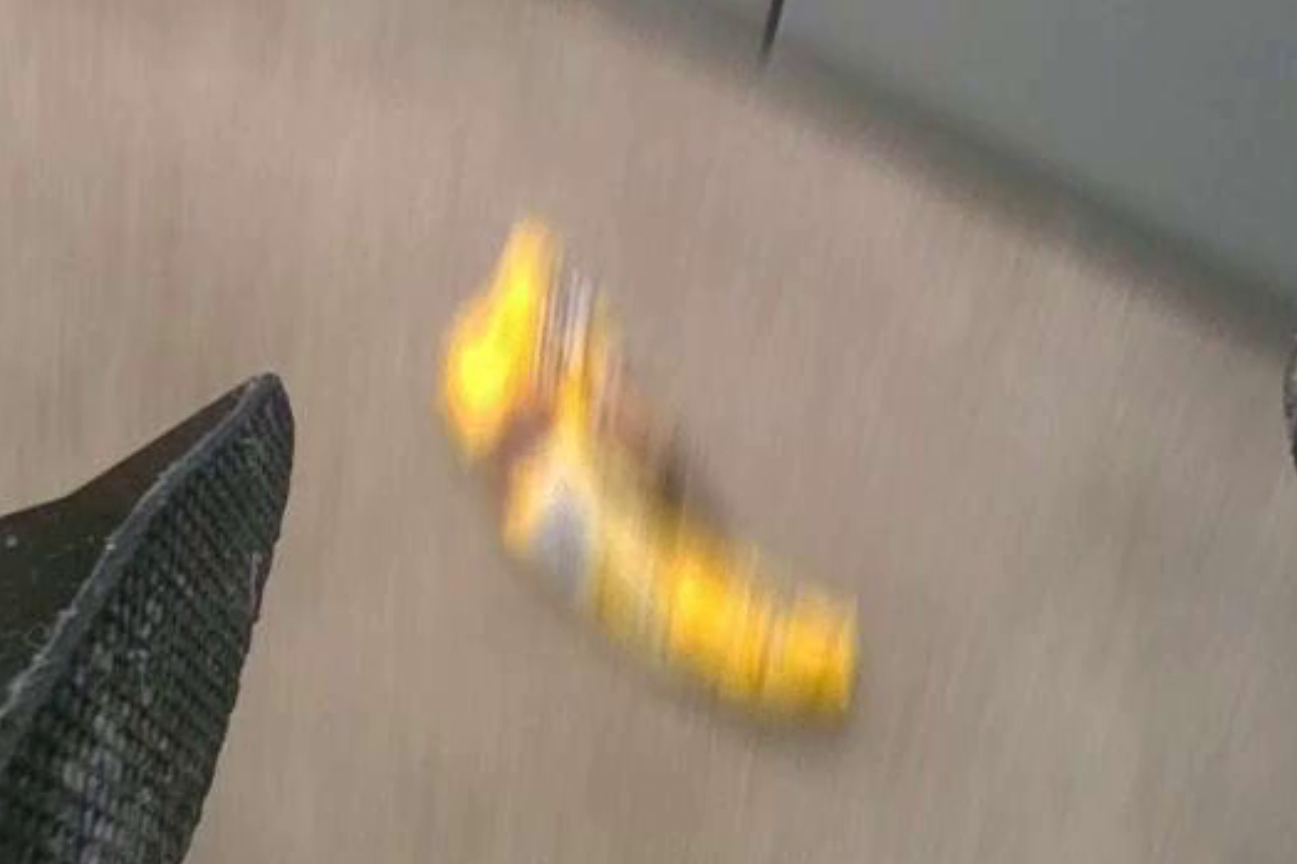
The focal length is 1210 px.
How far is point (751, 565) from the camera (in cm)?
49.4
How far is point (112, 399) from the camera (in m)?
0.453
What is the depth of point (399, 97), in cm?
65.5
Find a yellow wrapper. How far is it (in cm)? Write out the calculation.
Location: (637, 531)
Opposite edges: (463, 310), (797, 724)
Apparent size = sqrt((797 - 463)^2 + (724 - 310)^2) = 532 px
Actual size: about 20.7 cm
Depth = focal length * actual size / apparent size = 1210 * 20.7 / 532 = 47.1 cm
